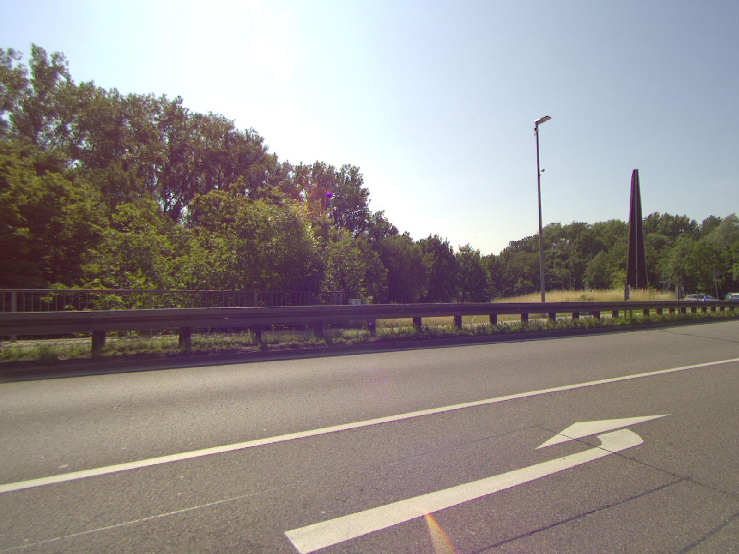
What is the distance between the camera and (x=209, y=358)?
7493 millimetres

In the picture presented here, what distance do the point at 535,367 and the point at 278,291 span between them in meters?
6.63

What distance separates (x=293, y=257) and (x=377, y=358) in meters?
5.34

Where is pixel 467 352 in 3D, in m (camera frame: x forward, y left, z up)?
(9.19, -1.97, -1.47)

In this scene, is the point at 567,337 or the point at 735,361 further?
the point at 567,337

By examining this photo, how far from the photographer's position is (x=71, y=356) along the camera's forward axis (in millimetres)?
6605

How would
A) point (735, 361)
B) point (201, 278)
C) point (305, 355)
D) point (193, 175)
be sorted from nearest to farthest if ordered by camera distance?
point (305, 355) < point (735, 361) < point (201, 278) < point (193, 175)

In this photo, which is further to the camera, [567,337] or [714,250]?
[714,250]

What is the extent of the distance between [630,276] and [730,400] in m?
42.1

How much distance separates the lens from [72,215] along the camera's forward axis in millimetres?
18217

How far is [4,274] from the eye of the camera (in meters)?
13.2

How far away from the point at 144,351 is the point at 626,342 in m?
11.0

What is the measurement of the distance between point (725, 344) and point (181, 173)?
73213mm

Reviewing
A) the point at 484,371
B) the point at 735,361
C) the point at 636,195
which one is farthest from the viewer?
the point at 636,195

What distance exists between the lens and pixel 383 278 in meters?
67.3

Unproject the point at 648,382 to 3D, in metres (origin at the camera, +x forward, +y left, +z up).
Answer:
(7.27, -4.39, -1.59)

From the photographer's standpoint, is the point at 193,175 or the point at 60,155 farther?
the point at 193,175

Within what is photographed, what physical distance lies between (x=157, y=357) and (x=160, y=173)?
46957mm

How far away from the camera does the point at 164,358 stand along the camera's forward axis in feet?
23.4

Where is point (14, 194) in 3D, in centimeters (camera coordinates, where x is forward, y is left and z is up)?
(1255, 1000, 223)

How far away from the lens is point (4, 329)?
6.36 meters

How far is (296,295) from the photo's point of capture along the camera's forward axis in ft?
41.1

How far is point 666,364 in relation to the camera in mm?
8741
